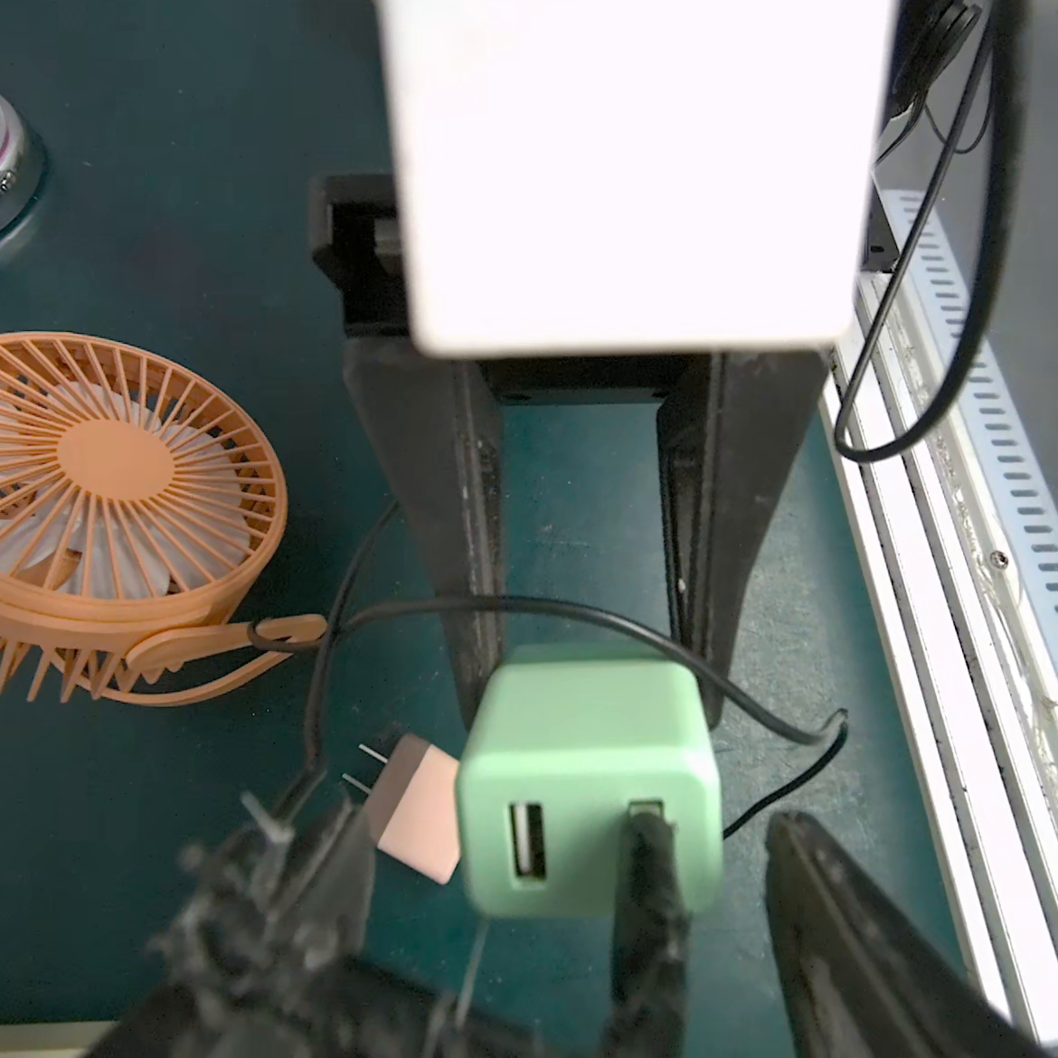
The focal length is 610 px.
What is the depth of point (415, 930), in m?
0.255
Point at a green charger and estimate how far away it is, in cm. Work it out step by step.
Location: (590, 780)
Edges: (456, 790), (718, 774)
Size in the image = √((718 - 456)² + (790 - 774)²) = 262 px
Real size ≈ 4.1 cm
Depth = focal length × real size / size in the image = 610 × 4.1 / 262 = 9.5 cm
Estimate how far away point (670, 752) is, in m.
0.094
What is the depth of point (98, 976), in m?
0.238
